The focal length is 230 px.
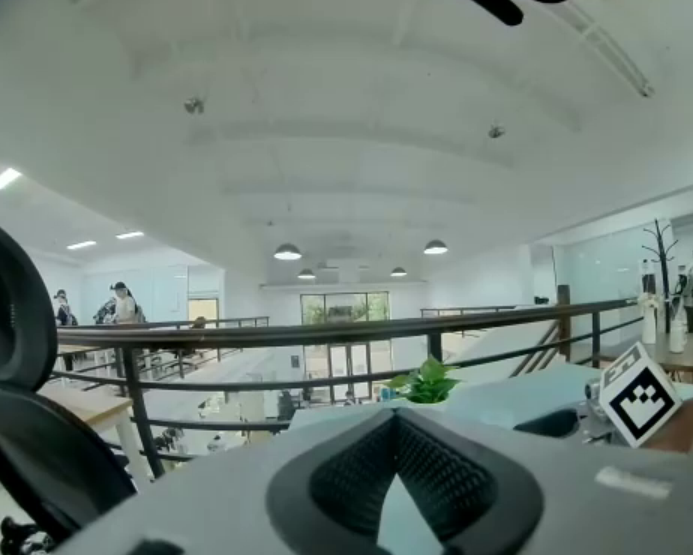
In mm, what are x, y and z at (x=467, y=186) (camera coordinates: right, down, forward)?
(2474, -1995, 4226)

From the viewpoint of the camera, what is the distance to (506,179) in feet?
12.09

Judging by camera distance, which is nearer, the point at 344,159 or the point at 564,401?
the point at 564,401

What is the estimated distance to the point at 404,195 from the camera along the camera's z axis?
475.1 centimetres

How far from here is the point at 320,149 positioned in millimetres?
3486

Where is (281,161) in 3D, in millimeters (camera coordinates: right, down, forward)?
(-1155, -1983, 3741)

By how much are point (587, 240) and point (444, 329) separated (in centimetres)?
509.6

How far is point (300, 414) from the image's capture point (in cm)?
64.3

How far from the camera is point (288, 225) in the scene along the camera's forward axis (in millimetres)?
5977

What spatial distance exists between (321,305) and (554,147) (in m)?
6.43

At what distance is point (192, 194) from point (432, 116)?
4225 millimetres

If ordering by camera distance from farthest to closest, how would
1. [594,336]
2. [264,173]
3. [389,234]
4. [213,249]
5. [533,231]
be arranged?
1. [389,234]
2. [213,249]
3. [264,173]
4. [533,231]
5. [594,336]

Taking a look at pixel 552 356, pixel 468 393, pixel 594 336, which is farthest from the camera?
pixel 552 356

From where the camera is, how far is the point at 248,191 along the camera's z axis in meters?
4.52

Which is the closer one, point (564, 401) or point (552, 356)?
point (564, 401)

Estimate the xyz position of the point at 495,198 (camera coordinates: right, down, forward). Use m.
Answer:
(3.086, -1.768, 4.064)

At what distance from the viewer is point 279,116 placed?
2.79m

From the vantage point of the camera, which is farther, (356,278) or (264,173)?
(356,278)

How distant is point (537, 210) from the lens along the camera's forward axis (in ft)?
9.81

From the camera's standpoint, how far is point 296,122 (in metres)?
2.93

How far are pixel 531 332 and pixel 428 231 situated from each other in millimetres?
4332

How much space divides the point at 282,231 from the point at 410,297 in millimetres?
3995

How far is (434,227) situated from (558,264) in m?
3.39
